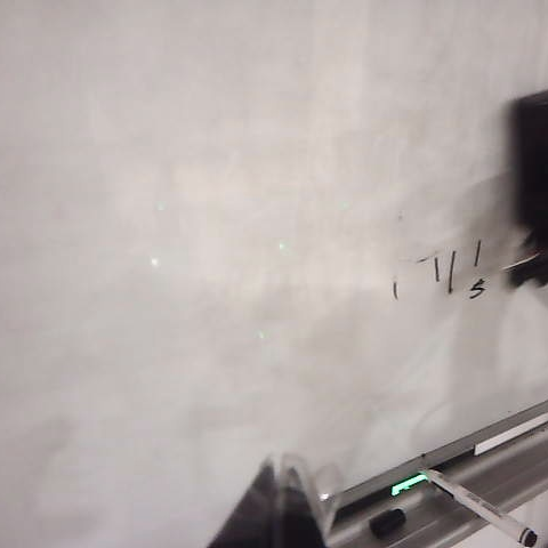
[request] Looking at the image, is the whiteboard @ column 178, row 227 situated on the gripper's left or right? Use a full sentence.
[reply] Relative to the end effector, the whiteboard @ column 178, row 227 falls on the left.
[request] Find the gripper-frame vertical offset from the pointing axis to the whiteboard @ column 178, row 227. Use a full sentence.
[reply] The gripper's vertical error to the whiteboard @ column 178, row 227, expressed in its own frame, is 4.9 centimetres down.
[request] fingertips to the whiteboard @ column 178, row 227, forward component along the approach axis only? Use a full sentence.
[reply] In the gripper's forward direction, the gap from the tips to the whiteboard @ column 178, row 227 measures 22.6 centimetres.
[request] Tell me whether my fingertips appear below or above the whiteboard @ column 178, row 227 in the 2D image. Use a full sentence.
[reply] In the 2D image, the fingertips are below the whiteboard @ column 178, row 227.
